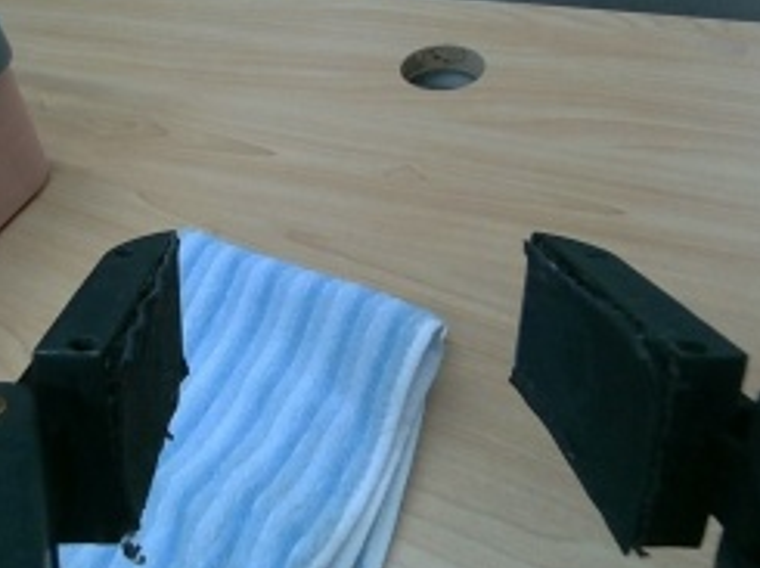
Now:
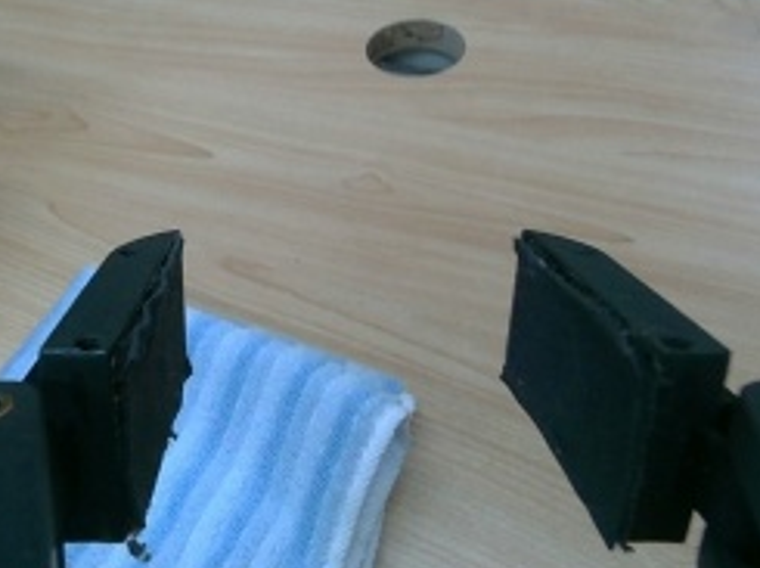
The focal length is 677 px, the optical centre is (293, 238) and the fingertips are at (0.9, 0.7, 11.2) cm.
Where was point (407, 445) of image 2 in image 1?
[440, 356]
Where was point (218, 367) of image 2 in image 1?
[289, 306]
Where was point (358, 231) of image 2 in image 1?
[398, 209]
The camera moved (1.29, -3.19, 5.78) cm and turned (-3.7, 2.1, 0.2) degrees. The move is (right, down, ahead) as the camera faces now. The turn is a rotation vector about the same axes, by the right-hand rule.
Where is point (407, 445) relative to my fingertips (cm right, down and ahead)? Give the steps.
In image 1: (440, 356)
Lens distortion: small
Without the rotation = (440, 356) rotated by (3.7, -2.1, -0.2) degrees = (413, 310)
Parallax in y = 310 - 445 = -135 px
Pixels from centre = 310 - 238 = 72 px
Depth = (focal length × move down - pixels from centre × move ahead) / parallax = (677 × (-3.19) - 72 × 5.78) / (-135) = (-2159.63 - 416.16) / (-135) = -2575.79 / (-135) = 19.1 cm
Right of the camera = (x - centre x) × depth / focal length = (407 - 293) × 19.1 / 677 = 3.2 cm
Down from the camera = (y - centre y) × depth / focal length = (445 - 238) × 19.1 / 677 = 5.8 cm
From the fingertips = (right, down, depth) - fingertips = (3.2, 5.8, 19.1) - (0.9, 0.7, 11.2) = (2.3, 5.1, 7.9) cm
Between the fingers? no
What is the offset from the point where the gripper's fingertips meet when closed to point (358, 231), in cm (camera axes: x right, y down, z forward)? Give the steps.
In image 1: (398, 209)
Lens distortion: small
Without the rotation = (398, 209) rotated by (3.7, -2.1, -0.2) degrees = (373, 165)
Parallax in y = 165 - 231 = -66 px
Pixels from centre = 165 - 238 = -73 px
Depth = (focal length × move down - pixels from centre × move ahead) / parallax = (677 × (-3.19) - (-73) × 5.78) / (-66) = (-2159.63 - (-421.94)) / (-66) = -1737.69 / (-66) = 26.3 cm
Right of the camera = (x - centre x) × depth / focal length = (358 - 293) × 26.3 / 677 = 2.5 cm
Down from the camera = (y - centre y) × depth / focal length = (231 - 238) × 26.3 / 677 = -0.3 cm
From the fingertips = (right, down, depth) - fingertips = (2.5, -0.3, 26.3) - (0.9, 0.7, 11.2) = (1.6, -1.0, 15.1) cm
Between the fingers? no
